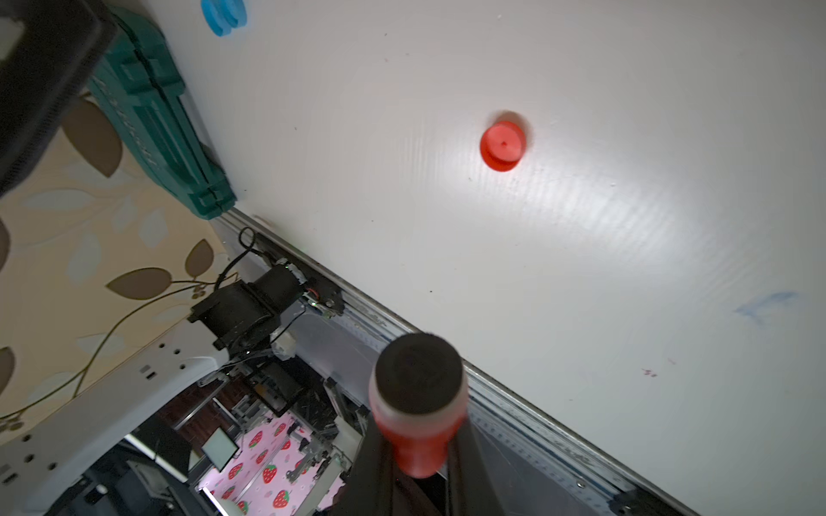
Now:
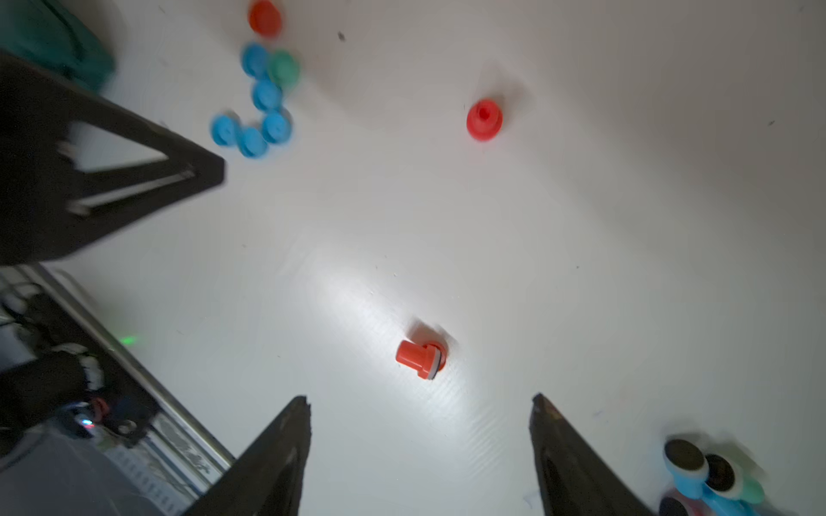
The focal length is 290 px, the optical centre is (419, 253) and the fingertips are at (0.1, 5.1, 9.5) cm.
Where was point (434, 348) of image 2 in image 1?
[509, 129]
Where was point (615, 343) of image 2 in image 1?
out of view
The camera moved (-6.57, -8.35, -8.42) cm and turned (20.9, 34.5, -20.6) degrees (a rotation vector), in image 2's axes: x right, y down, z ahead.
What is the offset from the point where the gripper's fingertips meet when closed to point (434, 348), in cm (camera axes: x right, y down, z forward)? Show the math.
Match in image 1: (509, 129)
Lens distortion: small, but non-square pixels can throw off triangulation
Depth ≈ 26.0 cm
Right of the camera ≈ 1.4 cm
Down from the camera ≈ 8.0 cm
Offset = (right, down, depth) - fingertips = (1.4, 8.0, 26.0) - (0.1, 5.1, 9.5) = (1.3, 2.9, 16.5) cm
Between the fingers? no
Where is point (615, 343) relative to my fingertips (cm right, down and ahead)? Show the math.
Match in image 1: out of view, so can't triangulate
Depth ≈ 23.9 cm
Right of the camera ≈ 16.1 cm
Down from the camera ≈ 7.0 cm
Offset = (right, down, depth) - fingertips = (16.1, 7.0, 23.9) - (0.1, 5.1, 9.5) = (16.0, 1.9, 14.4) cm
Between the fingers? no
